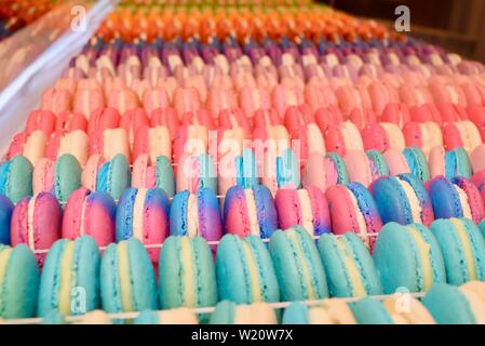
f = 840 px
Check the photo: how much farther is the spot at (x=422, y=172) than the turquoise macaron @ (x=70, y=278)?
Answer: 15.6 centimetres more distance.
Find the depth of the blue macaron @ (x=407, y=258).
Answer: Its depth is about 46.3 centimetres.
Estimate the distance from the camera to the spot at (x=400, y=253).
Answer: Maybe 46.6 centimetres.
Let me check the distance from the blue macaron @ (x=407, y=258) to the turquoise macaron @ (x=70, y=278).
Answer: Close to 18.4 centimetres.
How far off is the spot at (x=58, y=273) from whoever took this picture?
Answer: Maybe 44.7 centimetres.
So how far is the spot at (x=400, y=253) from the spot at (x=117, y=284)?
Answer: approx 15.7 centimetres
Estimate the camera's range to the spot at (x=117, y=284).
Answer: Somewhere near 44.6 centimetres.
